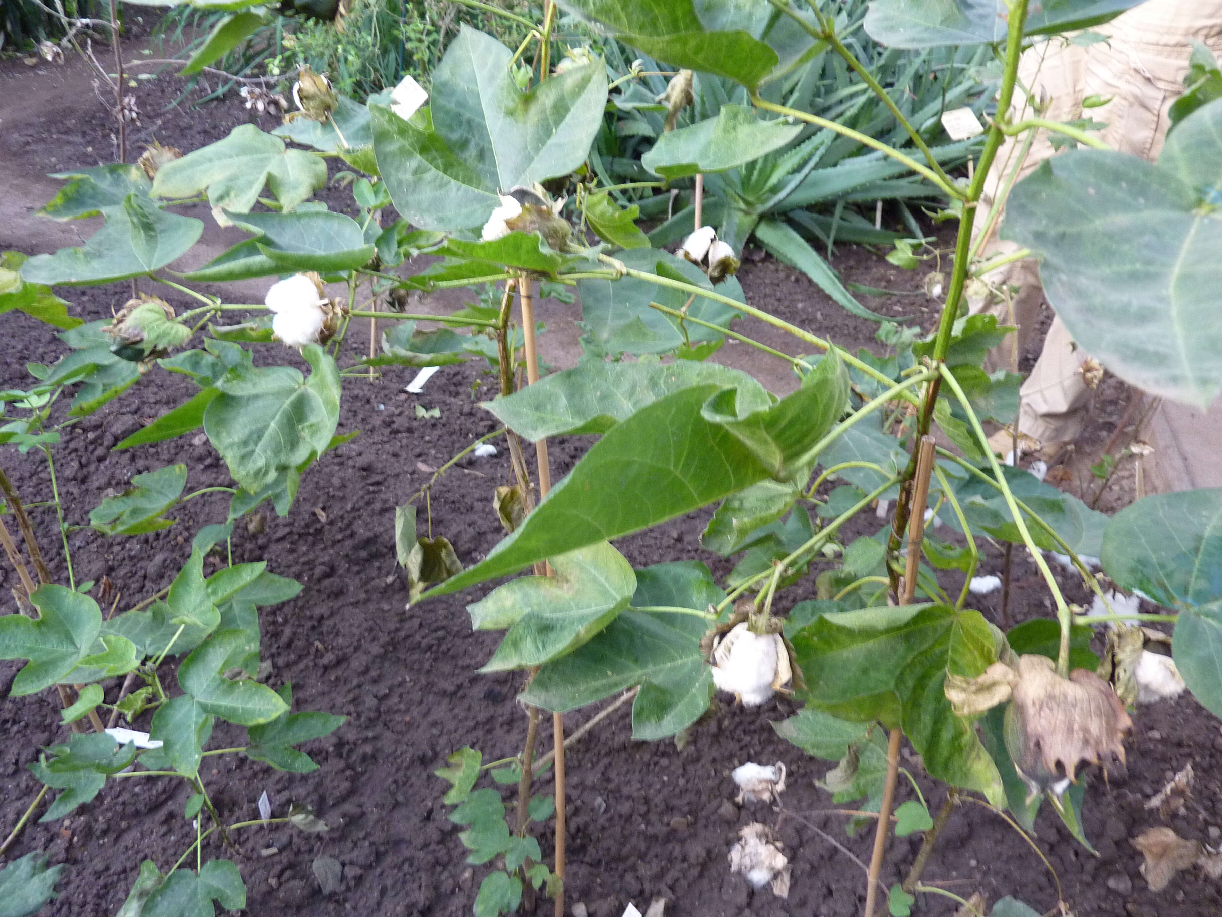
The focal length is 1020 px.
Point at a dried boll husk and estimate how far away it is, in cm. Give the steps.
Location: (1061, 724)
Endpoints: (1050, 659), (1065, 790)
Apparent size = √((1065 - 1050)² + (790 - 659)²) = 132 px
Physical size ≈ 4.9 cm
Distance from the camera = focal length · physical size / apparent size = 1020 · 4.9 / 132 = 37.9 cm
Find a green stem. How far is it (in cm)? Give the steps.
Location: (1023, 528)
Endpoints: (945, 367), (1067, 675)
Apparent size = √((1067 - 945)² + (675 - 367)²) = 331 px
Physical size ≈ 12.6 cm
Distance from the camera = focal length · physical size / apparent size = 1020 · 12.6 / 331 = 38.8 cm
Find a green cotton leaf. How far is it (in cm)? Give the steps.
Location: (642, 490)
Endpoints: (426, 593), (727, 432)
Apparent size = √((727 - 426)² + (593 - 432)²) = 341 px
Physical size ≈ 12.0 cm
Distance from the camera = focal length · physical size / apparent size = 1020 · 12.0 / 341 = 35.9 cm
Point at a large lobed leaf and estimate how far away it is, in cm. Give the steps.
Location: (485, 133)
Endpoints: (385, 180), (605, 77)
Apparent size = √((605 - 385)² + (180 - 77)²) = 243 px
Physical size ≈ 12.2 cm
Distance from the camera = focal length · physical size / apparent size = 1020 · 12.2 / 243 = 51.2 cm
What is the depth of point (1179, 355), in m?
0.287
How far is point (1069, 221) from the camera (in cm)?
33.0
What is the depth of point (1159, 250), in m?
0.320
